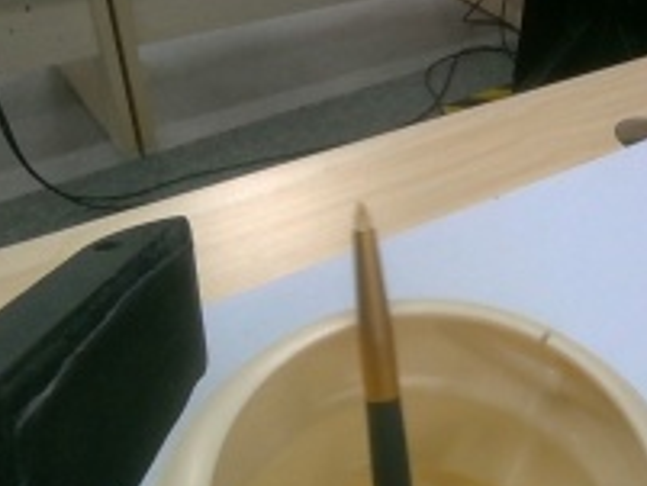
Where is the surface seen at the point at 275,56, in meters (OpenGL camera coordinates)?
(-0.111, 0.449, -1.705)

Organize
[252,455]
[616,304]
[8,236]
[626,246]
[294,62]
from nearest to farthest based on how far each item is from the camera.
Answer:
[252,455] < [616,304] < [626,246] < [8,236] < [294,62]

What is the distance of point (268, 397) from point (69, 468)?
7.2 centimetres

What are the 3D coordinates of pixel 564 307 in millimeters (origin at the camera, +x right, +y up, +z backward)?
(101, -28, -283)

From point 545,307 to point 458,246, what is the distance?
5.0cm

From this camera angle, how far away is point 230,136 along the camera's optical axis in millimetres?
1630

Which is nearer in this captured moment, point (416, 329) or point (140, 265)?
point (140, 265)

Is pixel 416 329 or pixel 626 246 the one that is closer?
pixel 416 329

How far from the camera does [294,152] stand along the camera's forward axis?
1.583 m

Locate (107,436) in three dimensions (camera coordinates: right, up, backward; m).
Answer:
(-0.021, -0.019, -0.076)

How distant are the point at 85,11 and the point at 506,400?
4.307 feet

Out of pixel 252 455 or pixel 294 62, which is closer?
pixel 252 455

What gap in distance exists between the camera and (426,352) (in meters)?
0.156

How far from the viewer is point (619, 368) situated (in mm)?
258

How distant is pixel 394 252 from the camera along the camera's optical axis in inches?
12.28

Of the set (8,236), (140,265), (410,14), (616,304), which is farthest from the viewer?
(410,14)

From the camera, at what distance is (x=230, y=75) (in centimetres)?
165.5

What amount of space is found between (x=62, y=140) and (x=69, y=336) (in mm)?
1558

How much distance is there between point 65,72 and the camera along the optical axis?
1.481 m

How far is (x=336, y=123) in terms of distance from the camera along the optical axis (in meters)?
1.672

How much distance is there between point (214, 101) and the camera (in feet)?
5.417

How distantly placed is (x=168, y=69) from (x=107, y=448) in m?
1.561

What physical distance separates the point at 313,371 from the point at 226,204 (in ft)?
0.776
